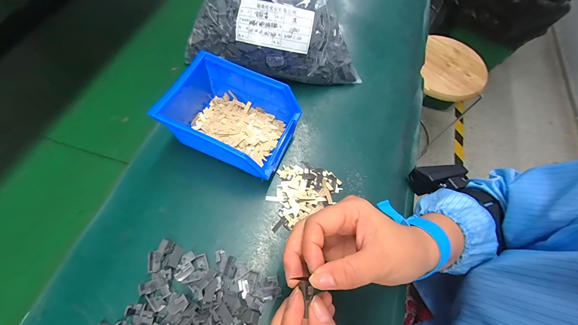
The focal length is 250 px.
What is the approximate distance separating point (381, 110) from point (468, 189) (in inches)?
6.65

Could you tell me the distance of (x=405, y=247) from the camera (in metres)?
0.184

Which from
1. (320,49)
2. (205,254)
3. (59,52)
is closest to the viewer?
(205,254)

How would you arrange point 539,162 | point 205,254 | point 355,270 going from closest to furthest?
point 355,270, point 205,254, point 539,162

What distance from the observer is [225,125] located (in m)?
0.332

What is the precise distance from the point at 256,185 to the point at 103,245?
0.176 meters

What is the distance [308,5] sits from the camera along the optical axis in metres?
0.310

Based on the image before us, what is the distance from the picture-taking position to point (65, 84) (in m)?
0.534

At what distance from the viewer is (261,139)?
0.328 metres

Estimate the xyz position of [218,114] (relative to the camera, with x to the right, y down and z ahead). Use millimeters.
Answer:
(-98, -67, 342)

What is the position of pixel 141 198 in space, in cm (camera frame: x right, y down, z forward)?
(-17.4, 4.2, 29.1)

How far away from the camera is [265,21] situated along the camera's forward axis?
0.317m

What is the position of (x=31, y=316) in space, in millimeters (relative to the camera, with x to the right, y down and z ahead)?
(-241, 145, 231)

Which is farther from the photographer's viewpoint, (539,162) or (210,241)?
(539,162)

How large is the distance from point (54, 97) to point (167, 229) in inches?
18.70

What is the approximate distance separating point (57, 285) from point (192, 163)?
0.176m

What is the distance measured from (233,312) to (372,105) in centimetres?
34.1

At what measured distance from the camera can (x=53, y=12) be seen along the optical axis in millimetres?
491

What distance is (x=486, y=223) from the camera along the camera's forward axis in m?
0.237

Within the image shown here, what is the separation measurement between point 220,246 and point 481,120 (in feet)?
4.907

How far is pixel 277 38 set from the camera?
0.326 m

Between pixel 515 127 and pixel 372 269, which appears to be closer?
pixel 372 269

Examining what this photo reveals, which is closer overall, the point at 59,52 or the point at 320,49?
the point at 320,49
